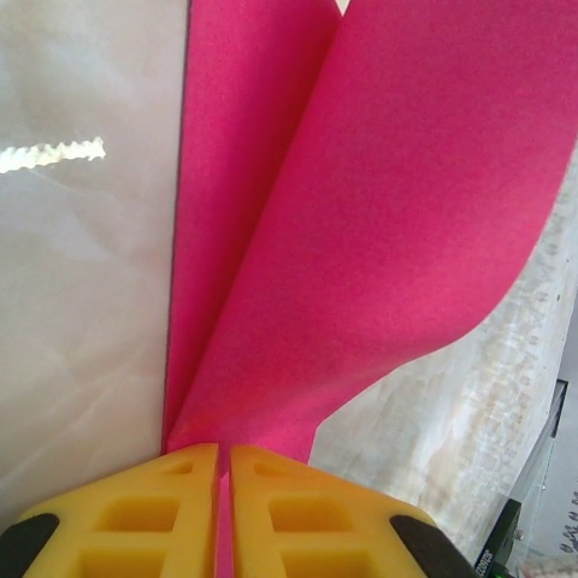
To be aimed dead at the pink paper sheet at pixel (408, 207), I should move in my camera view up.
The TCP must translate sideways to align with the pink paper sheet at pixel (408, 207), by 3.2 centimeters to the right.
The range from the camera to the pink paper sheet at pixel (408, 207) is 8.2 centimeters.
